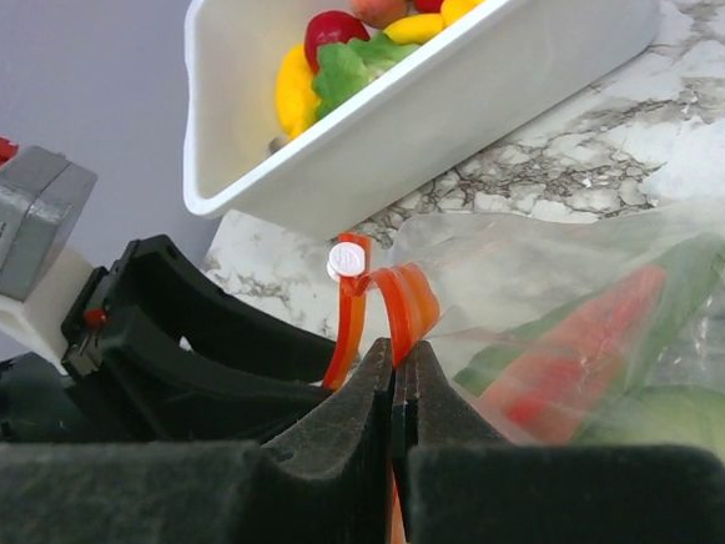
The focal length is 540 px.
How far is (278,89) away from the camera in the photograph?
25.17 inches

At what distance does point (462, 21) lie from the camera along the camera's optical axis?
34.0 centimetres

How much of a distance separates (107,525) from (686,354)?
0.351 metres

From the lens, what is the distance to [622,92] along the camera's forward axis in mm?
412

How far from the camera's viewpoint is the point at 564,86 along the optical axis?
419 millimetres

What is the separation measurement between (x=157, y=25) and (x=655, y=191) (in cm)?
57.3

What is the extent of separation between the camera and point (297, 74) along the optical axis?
62.3 cm

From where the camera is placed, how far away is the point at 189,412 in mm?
232

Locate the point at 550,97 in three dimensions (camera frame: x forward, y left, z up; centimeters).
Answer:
(42.8, -15.4, 14.2)

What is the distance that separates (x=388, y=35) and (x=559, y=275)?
0.327 meters

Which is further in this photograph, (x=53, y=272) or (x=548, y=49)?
(x=548, y=49)

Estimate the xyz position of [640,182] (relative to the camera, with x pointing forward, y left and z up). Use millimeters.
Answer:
(379, -206, 66)

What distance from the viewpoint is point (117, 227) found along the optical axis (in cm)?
67.8

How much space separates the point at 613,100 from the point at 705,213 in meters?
0.126

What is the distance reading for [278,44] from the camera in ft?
2.149

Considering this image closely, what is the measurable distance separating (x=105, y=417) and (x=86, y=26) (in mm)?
533

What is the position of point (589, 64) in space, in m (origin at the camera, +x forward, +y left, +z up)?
(0.400, -0.175, 0.160)

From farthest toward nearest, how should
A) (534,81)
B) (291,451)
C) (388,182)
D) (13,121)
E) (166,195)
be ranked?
(166,195), (13,121), (388,182), (534,81), (291,451)

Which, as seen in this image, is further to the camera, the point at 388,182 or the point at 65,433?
the point at 388,182

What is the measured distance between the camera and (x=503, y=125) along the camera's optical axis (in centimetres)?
44.6

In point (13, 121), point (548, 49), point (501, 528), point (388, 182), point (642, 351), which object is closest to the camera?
point (501, 528)

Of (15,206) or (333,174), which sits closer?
(15,206)

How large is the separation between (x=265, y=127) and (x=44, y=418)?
43.9cm
